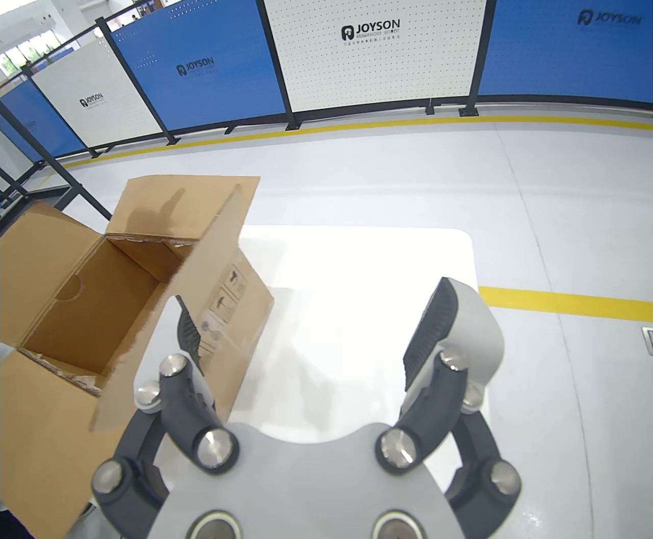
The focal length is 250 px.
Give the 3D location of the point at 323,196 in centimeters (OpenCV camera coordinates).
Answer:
(4.5, -49.4, 158.9)

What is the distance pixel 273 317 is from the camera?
455 millimetres

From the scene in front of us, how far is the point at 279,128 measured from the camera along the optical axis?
2291 mm

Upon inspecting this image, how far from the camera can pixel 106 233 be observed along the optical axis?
443mm

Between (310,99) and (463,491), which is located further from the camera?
(310,99)

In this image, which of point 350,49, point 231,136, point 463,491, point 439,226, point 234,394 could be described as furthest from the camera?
point 231,136

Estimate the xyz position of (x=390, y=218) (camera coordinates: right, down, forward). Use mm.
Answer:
(418, -309, 1378)

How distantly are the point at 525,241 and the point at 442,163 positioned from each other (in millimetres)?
743

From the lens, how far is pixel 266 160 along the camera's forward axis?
2000mm

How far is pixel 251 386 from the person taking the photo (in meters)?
0.395

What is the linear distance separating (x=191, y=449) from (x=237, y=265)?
31.1cm

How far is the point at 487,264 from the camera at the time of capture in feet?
3.656

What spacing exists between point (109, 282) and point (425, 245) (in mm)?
608

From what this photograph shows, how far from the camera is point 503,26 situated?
4.535ft

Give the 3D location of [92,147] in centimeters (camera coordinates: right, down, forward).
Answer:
(-289.1, -165.5, 299.1)

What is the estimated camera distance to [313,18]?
1635mm

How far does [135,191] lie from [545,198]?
182.6cm

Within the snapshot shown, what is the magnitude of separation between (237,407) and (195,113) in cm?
288.9

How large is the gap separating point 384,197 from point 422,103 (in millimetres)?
1189

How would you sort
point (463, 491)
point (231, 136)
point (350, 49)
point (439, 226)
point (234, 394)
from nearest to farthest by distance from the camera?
point (463, 491)
point (234, 394)
point (439, 226)
point (350, 49)
point (231, 136)

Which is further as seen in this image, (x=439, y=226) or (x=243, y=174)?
(x=243, y=174)

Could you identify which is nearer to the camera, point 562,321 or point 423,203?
point 562,321

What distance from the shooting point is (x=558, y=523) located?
601 millimetres
